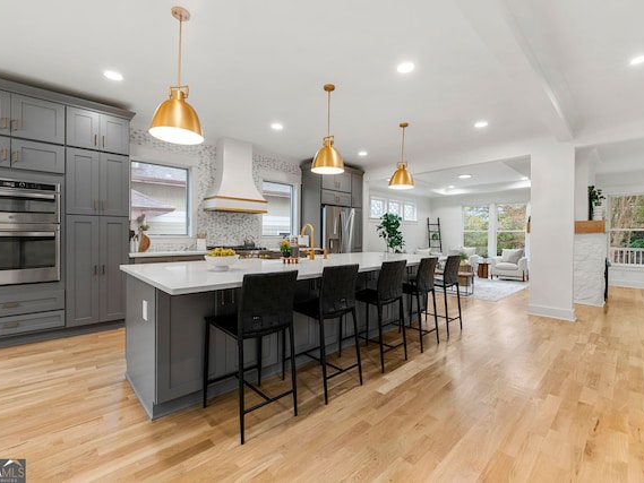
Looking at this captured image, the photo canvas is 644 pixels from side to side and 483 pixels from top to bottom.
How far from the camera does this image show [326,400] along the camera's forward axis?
7.17ft

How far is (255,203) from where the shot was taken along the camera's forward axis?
5.15m

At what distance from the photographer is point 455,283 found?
12.9ft

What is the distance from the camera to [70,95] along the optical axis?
11.4 feet

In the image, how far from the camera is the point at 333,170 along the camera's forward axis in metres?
3.13

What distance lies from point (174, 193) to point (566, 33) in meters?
4.96

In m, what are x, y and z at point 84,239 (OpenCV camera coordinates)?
(-2.70, -0.02, 3.53)

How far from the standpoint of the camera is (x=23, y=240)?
126 inches

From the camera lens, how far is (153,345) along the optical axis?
6.50 feet

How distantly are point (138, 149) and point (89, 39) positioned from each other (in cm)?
214

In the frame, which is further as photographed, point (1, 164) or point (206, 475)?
point (1, 164)

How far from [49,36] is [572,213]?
6106 millimetres

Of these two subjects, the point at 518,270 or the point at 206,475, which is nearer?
the point at 206,475

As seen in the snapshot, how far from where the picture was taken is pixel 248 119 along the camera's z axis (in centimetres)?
429

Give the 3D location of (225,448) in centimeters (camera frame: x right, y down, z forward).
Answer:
(-53, 114, 173)

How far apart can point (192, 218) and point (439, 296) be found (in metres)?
4.57

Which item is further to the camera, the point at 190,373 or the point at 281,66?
the point at 281,66

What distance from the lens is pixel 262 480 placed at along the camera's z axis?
59.6 inches

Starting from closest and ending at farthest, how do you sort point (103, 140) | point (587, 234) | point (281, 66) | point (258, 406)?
point (258, 406) → point (281, 66) → point (103, 140) → point (587, 234)

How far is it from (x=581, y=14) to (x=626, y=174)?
7360mm

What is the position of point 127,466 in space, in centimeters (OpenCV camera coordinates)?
(-98, 113, 157)

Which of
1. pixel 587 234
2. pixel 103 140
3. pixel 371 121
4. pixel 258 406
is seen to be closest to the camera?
pixel 258 406

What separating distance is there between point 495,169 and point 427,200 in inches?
176
